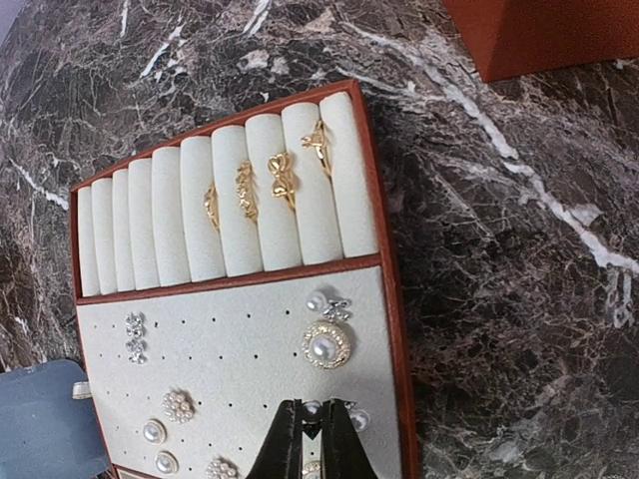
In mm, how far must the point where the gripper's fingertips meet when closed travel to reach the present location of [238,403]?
33

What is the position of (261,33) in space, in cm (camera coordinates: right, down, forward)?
(-2.4, -10.1, 14.5)

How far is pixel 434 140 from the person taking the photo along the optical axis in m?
0.12

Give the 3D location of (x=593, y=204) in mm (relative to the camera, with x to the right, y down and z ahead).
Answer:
(106, -14, 97)

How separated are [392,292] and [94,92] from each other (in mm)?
225

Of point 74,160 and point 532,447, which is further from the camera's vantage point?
point 74,160

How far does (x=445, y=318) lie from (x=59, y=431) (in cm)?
19.9

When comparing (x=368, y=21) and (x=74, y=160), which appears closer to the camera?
(x=368, y=21)

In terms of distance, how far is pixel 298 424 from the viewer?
7.9cm

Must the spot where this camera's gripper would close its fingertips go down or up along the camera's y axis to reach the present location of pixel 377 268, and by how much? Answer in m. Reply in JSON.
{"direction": "up", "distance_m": 0.043}

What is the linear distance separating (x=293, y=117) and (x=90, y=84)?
180mm

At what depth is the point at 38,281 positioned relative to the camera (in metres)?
0.20

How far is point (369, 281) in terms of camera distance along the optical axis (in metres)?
0.10

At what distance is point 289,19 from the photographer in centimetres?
14.1

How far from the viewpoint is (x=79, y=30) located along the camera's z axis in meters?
0.21

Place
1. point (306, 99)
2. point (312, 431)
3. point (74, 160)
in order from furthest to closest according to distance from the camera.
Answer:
point (74, 160) → point (306, 99) → point (312, 431)

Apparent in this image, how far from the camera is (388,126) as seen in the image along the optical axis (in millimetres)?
124

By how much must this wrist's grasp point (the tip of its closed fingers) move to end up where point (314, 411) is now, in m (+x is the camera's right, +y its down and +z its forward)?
(0.001, -0.003, -0.004)

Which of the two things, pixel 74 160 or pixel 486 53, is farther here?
pixel 74 160

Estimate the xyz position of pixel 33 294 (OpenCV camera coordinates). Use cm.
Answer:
(-21.0, 4.1, 19.9)

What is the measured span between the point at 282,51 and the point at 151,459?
7.86 inches

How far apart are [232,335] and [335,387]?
40 mm

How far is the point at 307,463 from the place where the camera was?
0.336 ft

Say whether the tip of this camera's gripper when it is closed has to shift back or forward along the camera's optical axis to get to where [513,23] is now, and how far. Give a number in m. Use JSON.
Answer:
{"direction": "back", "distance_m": 0.019}

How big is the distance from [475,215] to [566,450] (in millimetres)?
105

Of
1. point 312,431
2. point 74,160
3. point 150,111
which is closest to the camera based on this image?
point 312,431

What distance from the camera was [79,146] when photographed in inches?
7.32
